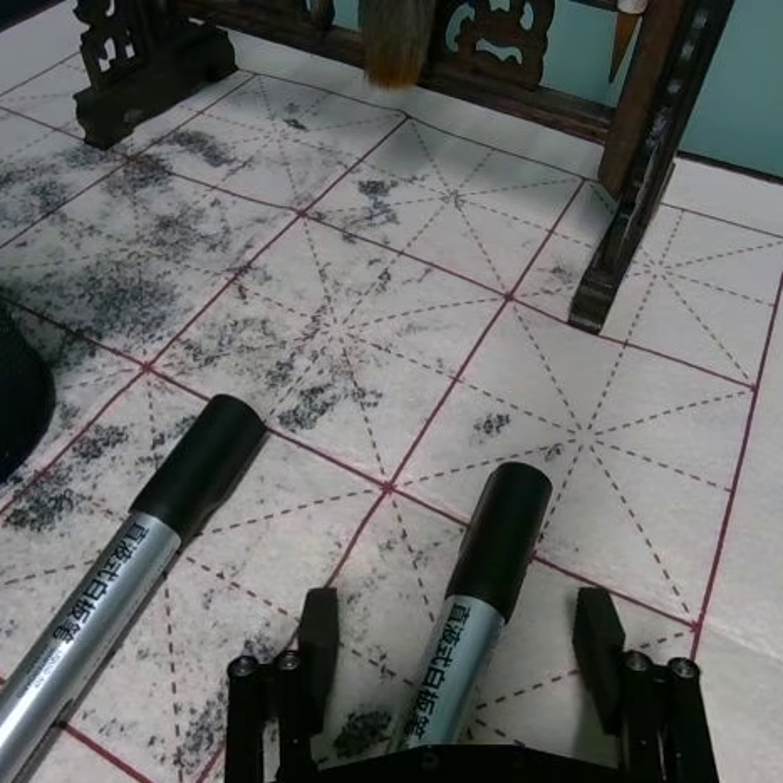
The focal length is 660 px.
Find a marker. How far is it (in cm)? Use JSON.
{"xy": [202, 470], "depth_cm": 19.5}
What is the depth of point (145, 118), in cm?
33.1
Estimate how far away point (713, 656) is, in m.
0.180
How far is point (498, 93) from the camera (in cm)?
25.4
